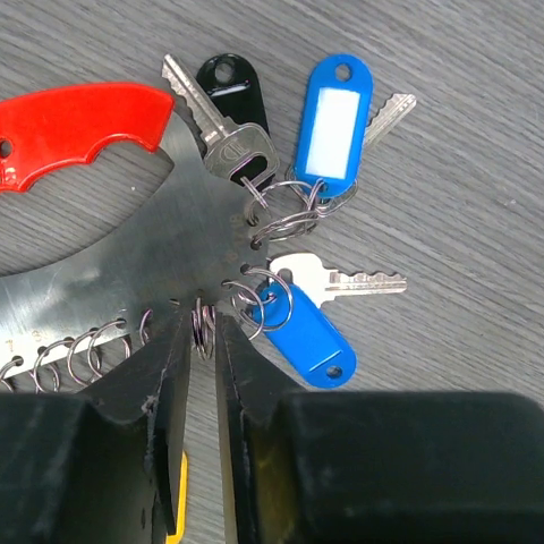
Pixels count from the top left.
If the silver key at <234, 144> were moved to the other side of the blue-tagged key at <337, 107>, which way would it travel in the picture, left or right?
a) left
b) right
b
Which should a helper touch first if told to work through the objects from left to right in this photo, the silver key at <234, 144> or the blue-tagged key at <337, 107>?
a) the blue-tagged key
b) the silver key
b
